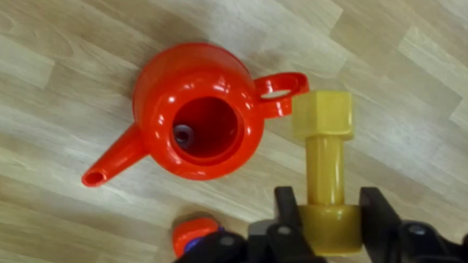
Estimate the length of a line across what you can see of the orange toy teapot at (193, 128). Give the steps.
True size ≈ 10.6 cm
Edge pixels: (132, 95), (248, 159)
Size in the image = sqrt((248 - 132)^2 + (159 - 95)^2) = 132 px
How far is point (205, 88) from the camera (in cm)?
27.9
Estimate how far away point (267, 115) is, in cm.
30.0
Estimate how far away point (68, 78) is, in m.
0.327
